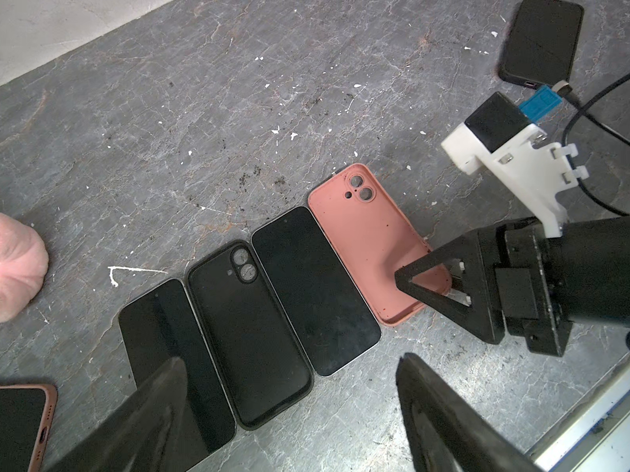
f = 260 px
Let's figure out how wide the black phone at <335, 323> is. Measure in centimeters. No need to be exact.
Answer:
Something like 7cm.
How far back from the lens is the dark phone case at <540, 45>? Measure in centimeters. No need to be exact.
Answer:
I'd say 34cm.
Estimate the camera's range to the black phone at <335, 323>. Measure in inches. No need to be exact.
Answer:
10in or so.
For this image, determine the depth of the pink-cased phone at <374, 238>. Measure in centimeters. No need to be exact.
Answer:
Roughly 28cm from the viewpoint.
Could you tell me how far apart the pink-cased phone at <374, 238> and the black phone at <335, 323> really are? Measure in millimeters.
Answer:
Approximately 91mm.
